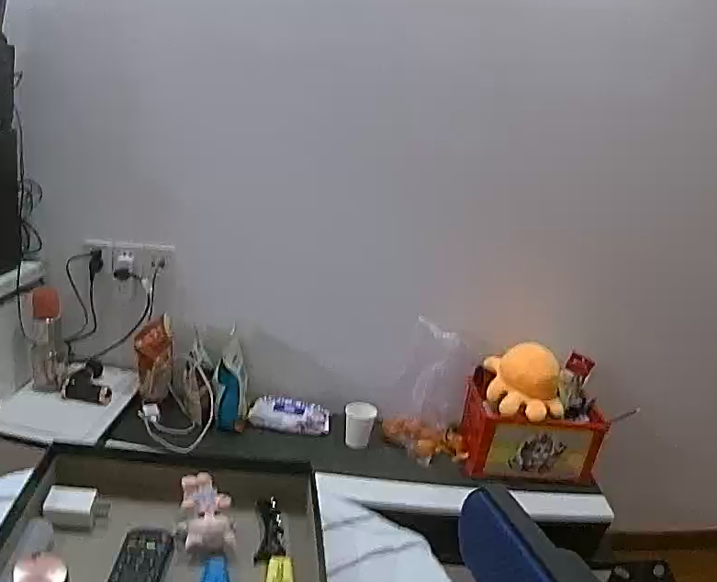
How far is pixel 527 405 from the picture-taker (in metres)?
1.206

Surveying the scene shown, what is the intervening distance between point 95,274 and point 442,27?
3.479 ft

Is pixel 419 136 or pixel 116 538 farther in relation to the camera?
pixel 419 136

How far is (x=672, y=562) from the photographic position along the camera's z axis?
1.509 m

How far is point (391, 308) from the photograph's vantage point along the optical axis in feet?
4.497

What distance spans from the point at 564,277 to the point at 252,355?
2.657 feet

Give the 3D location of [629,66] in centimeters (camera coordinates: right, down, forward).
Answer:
(71.2, -55.6, 123.5)

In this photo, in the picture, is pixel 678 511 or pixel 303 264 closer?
pixel 303 264

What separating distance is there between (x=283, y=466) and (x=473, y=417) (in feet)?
2.791

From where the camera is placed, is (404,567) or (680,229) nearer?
(404,567)

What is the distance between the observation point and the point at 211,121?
1.266 m

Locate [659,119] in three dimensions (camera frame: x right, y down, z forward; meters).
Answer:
(0.798, -0.436, 1.266)

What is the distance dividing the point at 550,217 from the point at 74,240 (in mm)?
1201

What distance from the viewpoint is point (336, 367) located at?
1404mm

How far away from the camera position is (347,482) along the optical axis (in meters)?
1.156

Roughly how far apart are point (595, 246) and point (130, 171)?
1.167 meters

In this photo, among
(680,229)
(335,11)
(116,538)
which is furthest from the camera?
(680,229)

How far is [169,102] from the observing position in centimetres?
125.2

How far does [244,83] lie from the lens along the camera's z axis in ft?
4.084

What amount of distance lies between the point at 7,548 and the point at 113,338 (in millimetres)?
1062

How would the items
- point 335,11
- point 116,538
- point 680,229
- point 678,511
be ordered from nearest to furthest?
point 116,538 < point 335,11 < point 680,229 < point 678,511

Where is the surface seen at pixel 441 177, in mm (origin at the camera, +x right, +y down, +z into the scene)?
(199, -262, 1301)

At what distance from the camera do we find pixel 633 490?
58.89 inches
